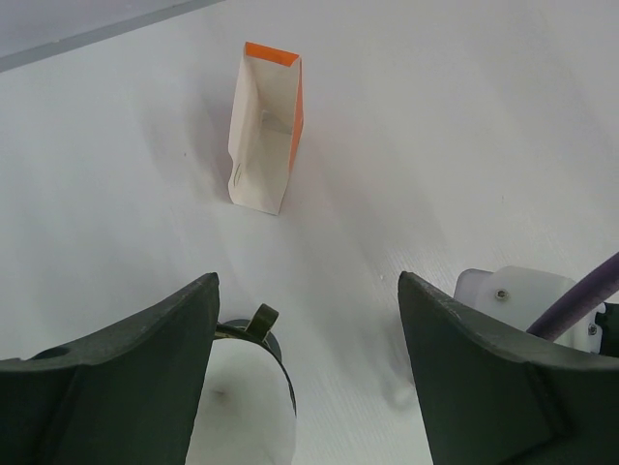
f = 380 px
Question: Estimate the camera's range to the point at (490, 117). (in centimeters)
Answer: Depth: 49.8 cm.

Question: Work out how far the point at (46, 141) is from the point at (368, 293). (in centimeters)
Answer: ~42.1 cm

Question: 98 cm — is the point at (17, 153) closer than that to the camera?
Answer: yes

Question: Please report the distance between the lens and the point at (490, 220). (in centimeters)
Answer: I'd estimate 47.4 cm.

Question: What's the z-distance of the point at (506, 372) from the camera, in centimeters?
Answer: The point at (506, 372) sits about 6.7 cm away.

